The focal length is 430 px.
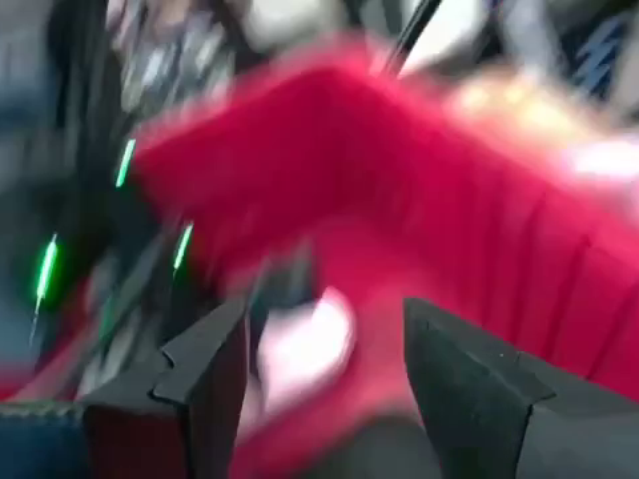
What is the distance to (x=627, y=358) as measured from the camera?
0.24 m

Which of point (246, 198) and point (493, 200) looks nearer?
point (493, 200)

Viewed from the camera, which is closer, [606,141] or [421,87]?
[421,87]

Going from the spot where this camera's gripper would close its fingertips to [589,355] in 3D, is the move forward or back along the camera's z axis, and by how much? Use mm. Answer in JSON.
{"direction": "forward", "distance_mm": 165}

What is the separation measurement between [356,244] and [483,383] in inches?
17.94

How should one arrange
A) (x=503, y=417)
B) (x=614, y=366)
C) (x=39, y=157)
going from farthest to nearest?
(x=614, y=366) > (x=39, y=157) > (x=503, y=417)

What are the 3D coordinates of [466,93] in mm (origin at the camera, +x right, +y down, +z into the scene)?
(225, -224, 677)

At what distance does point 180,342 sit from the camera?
0.242 ft

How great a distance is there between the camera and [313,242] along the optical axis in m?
0.54

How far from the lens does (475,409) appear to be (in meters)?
0.07

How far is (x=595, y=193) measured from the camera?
23.2 cm

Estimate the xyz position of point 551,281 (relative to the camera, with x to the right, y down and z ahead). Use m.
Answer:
(0.143, 0.026, 0.275)

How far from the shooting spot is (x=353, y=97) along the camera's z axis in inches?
16.96

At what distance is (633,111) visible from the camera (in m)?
1.76

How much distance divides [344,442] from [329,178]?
11.48 inches

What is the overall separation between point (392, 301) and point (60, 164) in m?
0.35

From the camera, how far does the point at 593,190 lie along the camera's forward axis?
0.23 meters

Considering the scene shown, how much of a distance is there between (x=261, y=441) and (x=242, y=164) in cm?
27.7

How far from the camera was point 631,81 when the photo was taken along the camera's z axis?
6.153 feet

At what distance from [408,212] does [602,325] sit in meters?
0.23

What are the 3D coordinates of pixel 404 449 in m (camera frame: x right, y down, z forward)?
(0.066, 0.165, 0.341)

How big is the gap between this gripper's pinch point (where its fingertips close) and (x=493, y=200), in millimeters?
221

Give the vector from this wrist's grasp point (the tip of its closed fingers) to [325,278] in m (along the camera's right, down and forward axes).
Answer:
(0.003, 0.025, 0.392)

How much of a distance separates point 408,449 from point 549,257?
0.18 meters

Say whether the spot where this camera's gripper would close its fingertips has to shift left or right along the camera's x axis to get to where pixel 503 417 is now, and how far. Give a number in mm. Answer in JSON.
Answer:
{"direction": "right", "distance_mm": 24}

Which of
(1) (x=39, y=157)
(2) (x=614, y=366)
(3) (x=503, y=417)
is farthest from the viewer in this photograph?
(2) (x=614, y=366)
